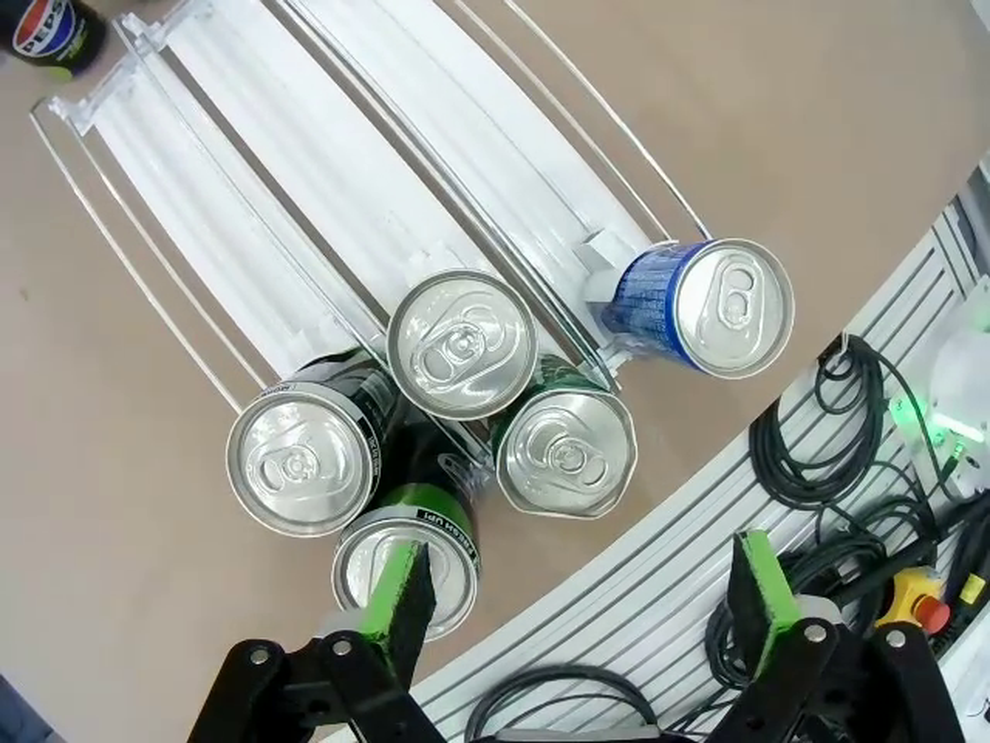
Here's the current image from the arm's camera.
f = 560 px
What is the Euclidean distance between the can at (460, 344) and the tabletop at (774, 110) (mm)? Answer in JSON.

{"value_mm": 293}

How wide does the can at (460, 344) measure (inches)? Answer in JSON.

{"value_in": 1.9}

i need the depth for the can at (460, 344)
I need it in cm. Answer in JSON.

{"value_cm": 18.3}

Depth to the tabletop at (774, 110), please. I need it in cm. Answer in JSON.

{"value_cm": 31.5}

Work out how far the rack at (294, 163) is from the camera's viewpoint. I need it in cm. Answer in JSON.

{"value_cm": 29.5}

